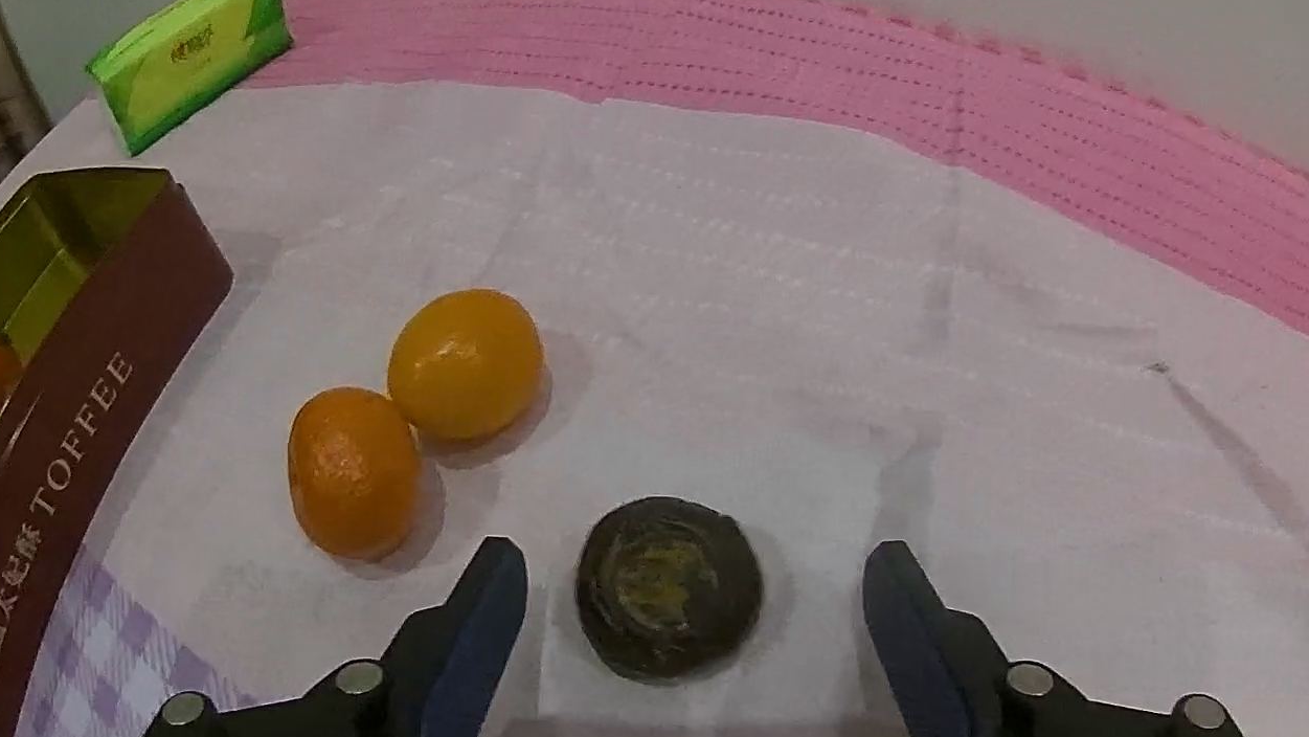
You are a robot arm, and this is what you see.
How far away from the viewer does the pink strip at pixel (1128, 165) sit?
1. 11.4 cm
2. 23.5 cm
2. 23.5 cm

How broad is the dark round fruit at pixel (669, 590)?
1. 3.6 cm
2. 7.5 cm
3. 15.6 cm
1. 3.6 cm

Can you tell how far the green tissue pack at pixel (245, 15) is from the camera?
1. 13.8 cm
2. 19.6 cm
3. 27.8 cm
3. 27.8 cm

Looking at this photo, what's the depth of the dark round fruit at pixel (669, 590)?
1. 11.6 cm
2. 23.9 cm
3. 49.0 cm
1. 11.6 cm

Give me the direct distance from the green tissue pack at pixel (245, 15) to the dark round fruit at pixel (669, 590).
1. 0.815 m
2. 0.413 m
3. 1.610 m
2. 0.413 m

